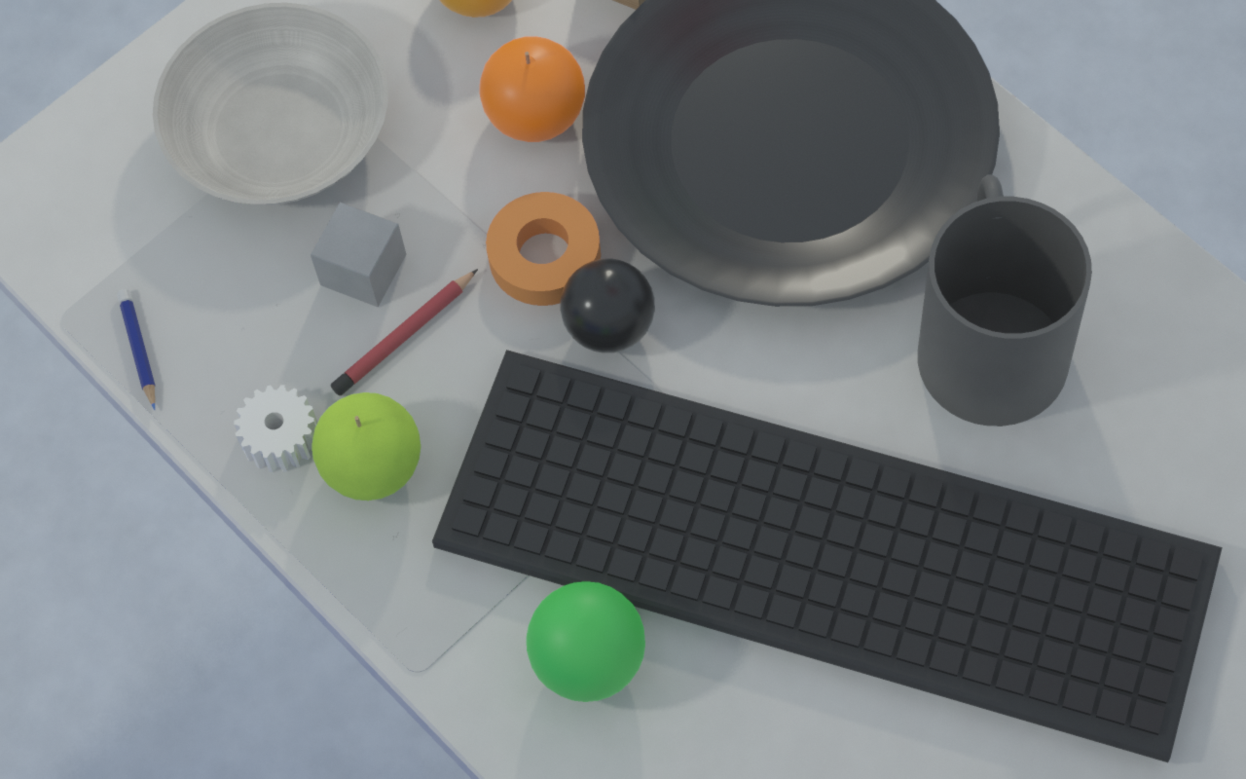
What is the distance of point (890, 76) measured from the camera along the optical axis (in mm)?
1584

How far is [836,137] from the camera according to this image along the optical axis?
1.568 meters

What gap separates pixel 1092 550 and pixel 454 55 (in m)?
0.520

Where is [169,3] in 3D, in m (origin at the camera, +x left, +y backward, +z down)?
(0.492, -2.719, -0.419)

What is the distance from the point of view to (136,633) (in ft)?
7.879

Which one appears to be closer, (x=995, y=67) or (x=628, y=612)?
(x=628, y=612)

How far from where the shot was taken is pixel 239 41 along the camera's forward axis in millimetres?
1601

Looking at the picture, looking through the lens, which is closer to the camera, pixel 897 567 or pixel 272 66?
pixel 897 567

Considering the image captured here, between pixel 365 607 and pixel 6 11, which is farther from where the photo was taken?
pixel 6 11

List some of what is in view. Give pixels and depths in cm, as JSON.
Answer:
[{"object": "ball", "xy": [607, 306], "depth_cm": 146.6}, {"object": "bowl", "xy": [270, 103], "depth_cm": 159.8}]

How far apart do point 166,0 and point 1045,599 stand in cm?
159.4

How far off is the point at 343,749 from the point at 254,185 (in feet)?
2.958

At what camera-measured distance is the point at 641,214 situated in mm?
1536

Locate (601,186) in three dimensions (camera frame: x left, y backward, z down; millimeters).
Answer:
(13, -1539, -125)

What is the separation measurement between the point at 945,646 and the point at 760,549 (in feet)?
0.389

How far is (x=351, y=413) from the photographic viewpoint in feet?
4.725

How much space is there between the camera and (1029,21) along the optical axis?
104.48 inches

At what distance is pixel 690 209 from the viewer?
154.8cm
